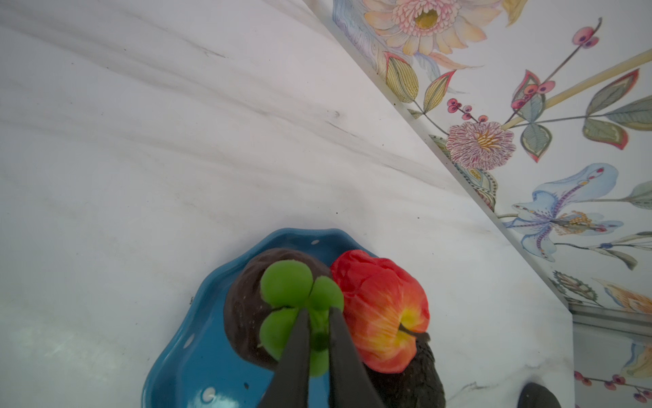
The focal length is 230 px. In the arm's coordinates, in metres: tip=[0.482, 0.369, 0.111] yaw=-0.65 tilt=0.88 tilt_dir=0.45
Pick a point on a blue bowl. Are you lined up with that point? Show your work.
Blue bowl: pixel (183, 367)
Where the gripper would land, going straight down: (319, 325)
Error right in the picture: about -0.045 m
Error up in the picture: about -0.029 m
Picture right, in the arm's axes = (cos(yaw), sin(yaw)) = (cos(-0.65), sin(-0.65)) = (0.796, -0.605)
Picture up, in the arm's axes = (-sin(yaw), cos(yaw)) = (0.605, 0.796)
Move = error right * picture right + error up * picture up = -0.045 * (0.796, -0.605) + (-0.029) * (0.605, 0.796) = (-0.053, 0.004) m
New position = tip + move = (0.482, 0.369) + (-0.053, 0.004) = (0.429, 0.373) m
Length of the move = sqrt((-0.053)^2 + 0.004^2) = 0.053 m
Lined up (within 0.02 m)? 0.053 >= 0.02, so no
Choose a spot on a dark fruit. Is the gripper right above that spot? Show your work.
Dark fruit: pixel (243, 311)
Where the gripper would land, going straight down: (319, 325)
Error right in the picture: about -0.027 m
Error up in the picture: about 0.004 m
Picture right, in the arm's axes = (cos(yaw), sin(yaw)) = (cos(-0.65), sin(-0.65)) = (0.796, -0.605)
Picture up, in the arm's axes = (-sin(yaw), cos(yaw)) = (0.605, 0.796)
Move = error right * picture right + error up * picture up = -0.027 * (0.796, -0.605) + 0.004 * (0.605, 0.796) = (-0.019, 0.020) m
New position = tip + move = (0.482, 0.369) + (-0.019, 0.020) = (0.463, 0.389) m
Length of the move = sqrt((-0.019)^2 + 0.020^2) = 0.028 m
Lined up (within 0.02 m)? 0.028 >= 0.02, so no
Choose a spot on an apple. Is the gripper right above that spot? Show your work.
Apple: pixel (381, 311)
Where the gripper would land, going straight down: (319, 325)
Error right in the picture: about 0.052 m
Error up in the picture: about -0.001 m
Picture right, in the arm's axes = (cos(yaw), sin(yaw)) = (cos(-0.65), sin(-0.65)) = (0.796, -0.605)
Picture up, in the arm's axes = (-sin(yaw), cos(yaw)) = (0.605, 0.796)
Move = error right * picture right + error up * picture up = 0.052 * (0.796, -0.605) + (-0.001) * (0.605, 0.796) = (0.041, -0.032) m
New position = tip + move = (0.482, 0.369) + (0.041, -0.032) = (0.523, 0.337) m
Length of the move = sqrt(0.041^2 + (-0.032)^2) = 0.052 m
Lined up (within 0.02 m)? 0.052 >= 0.02, so no
